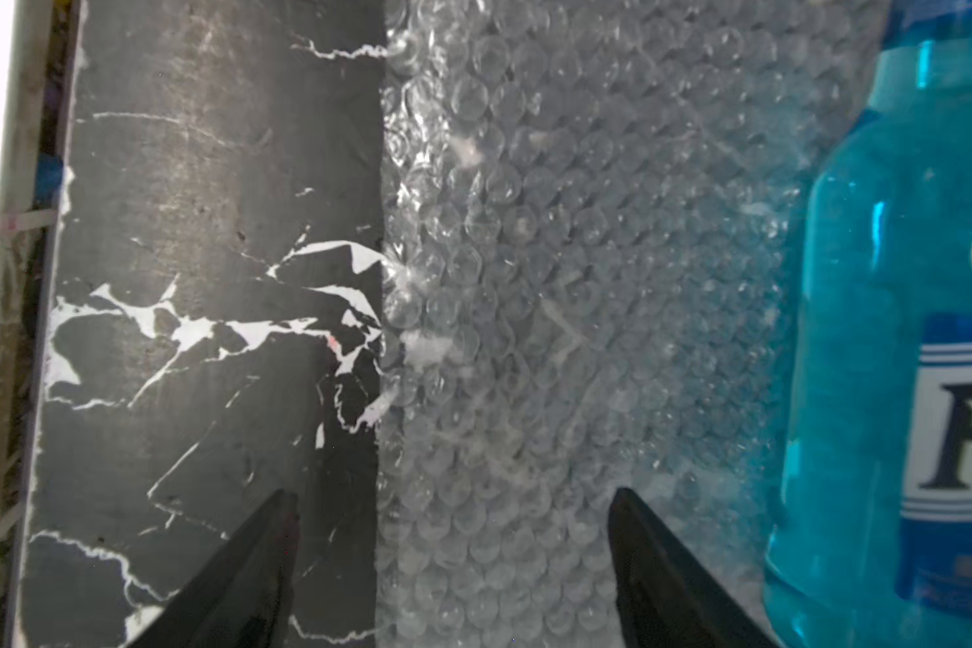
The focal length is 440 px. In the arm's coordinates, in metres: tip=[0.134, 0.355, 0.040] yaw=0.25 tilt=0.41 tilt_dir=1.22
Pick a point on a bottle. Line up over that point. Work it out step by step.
Bottle: at (940, 333)
Spot straight below the gripper: (433, 443)
Gap right in the image ≈ 0.106 m
Gap up in the image ≈ 0.036 m
Image right, in the arm's axes = (cos(yaw), sin(yaw)) = (cos(0.25), sin(0.25)) = (0.969, 0.247)
Image up, in the arm's axes = (-sin(yaw), cos(yaw)) = (-0.247, 0.969)
Move = gap right × image right + gap up × image up = 0.106 × (0.969, 0.247) + 0.036 × (-0.247, 0.969) = (0.094, 0.061) m
Target = tip + move = (0.134, 0.355) + (0.094, 0.061) = (0.228, 0.416) m
Length of the move = √(0.094² + 0.061²) = 0.112 m
Lined up before moving (within 0.02 m)? 0.112 ≥ 0.02, so no
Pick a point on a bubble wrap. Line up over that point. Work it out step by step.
Bubble wrap: at (637, 16)
Spot straight below the gripper: (433, 443)
Gap right in the image ≈ 0.054 m
Gap up in the image ≈ 0.108 m
Image right, in the arm's axes = (cos(yaw), sin(yaw)) = (cos(0.25), sin(0.25)) = (0.969, 0.247)
Image up, in the arm's axes = (-sin(yaw), cos(yaw)) = (-0.247, 0.969)
Move = gap right × image right + gap up × image up = 0.054 × (0.969, 0.247) + 0.108 × (-0.247, 0.969) = (0.026, 0.118) m
Target = tip + move = (0.134, 0.355) + (0.026, 0.118) = (0.160, 0.473) m
Length of the move = √(0.026² + 0.118²) = 0.121 m
Lined up before moving (within 0.02 m)? 0.121 ≥ 0.02, so no
